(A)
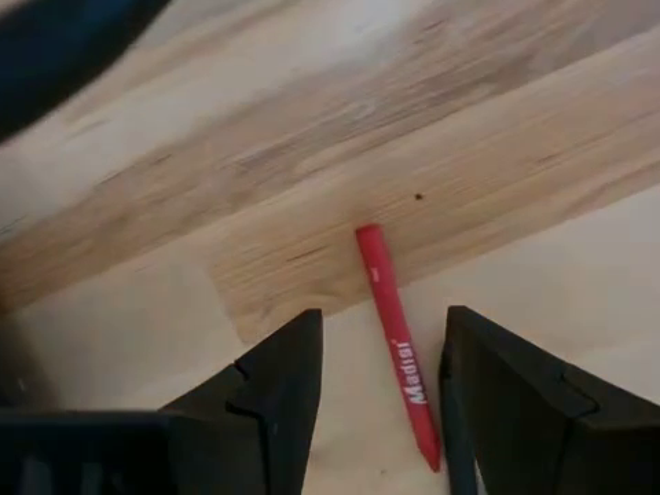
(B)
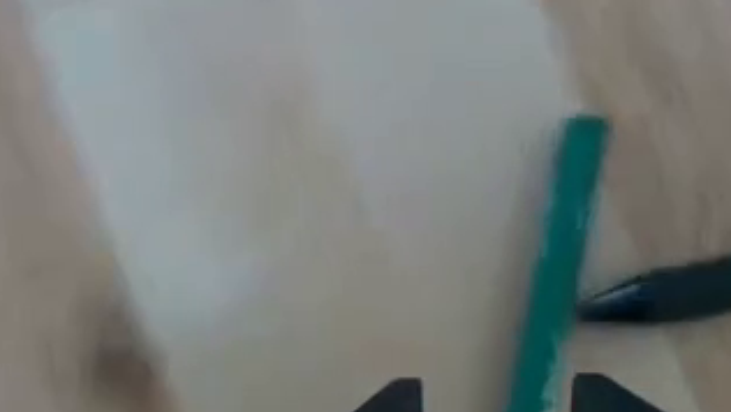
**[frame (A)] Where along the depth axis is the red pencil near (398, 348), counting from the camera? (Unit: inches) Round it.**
6 inches

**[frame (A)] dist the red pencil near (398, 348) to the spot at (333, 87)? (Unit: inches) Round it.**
3 inches

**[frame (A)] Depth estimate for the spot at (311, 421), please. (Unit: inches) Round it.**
4 inches

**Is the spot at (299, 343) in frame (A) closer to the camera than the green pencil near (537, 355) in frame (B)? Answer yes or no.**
yes

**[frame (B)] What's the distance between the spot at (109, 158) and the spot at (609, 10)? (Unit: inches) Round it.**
4 inches

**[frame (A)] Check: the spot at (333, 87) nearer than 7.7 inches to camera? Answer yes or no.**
yes

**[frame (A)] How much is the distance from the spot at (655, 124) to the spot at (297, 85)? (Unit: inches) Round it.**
4 inches

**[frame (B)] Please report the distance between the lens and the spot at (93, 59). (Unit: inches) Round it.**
6 inches

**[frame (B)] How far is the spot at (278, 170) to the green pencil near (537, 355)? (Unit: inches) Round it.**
2 inches

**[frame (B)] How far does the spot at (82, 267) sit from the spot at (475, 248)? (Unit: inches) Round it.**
3 inches

